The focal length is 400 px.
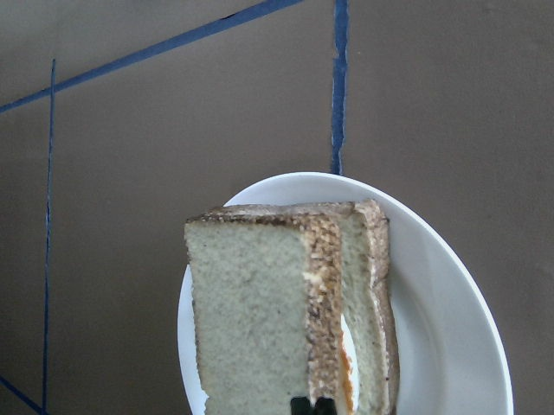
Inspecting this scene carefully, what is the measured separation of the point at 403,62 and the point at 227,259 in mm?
148

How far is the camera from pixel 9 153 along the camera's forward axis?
1.912ft

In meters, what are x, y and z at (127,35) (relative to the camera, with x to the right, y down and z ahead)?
(-0.148, -0.168, 0.393)

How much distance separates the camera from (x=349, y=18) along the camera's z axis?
0.787 ft

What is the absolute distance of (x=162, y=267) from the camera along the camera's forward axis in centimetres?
35.0

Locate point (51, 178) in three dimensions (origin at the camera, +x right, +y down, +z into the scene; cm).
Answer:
(-27.9, -3.4, 49.3)

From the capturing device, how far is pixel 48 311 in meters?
0.493

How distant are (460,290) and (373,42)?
14.5 cm

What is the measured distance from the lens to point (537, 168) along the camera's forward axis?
179 mm

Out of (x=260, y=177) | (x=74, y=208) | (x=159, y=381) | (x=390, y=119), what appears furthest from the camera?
(x=74, y=208)

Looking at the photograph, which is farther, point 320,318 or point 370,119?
point 370,119

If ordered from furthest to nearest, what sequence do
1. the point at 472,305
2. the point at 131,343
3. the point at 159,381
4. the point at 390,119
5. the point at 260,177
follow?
the point at 131,343 → the point at 159,381 → the point at 260,177 → the point at 390,119 → the point at 472,305

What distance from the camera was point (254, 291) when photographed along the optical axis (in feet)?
0.482

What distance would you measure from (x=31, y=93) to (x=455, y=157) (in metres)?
0.555

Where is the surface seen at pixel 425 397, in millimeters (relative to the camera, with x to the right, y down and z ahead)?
(71, 92, 192)

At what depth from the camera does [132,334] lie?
377 millimetres

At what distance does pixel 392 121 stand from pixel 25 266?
1.731ft

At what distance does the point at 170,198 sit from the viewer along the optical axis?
34.4 cm

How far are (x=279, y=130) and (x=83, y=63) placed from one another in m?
0.301

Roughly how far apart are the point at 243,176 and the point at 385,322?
0.148 m

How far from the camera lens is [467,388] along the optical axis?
6.90 inches

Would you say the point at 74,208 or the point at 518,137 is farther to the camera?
the point at 74,208

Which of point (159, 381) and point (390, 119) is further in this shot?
point (159, 381)
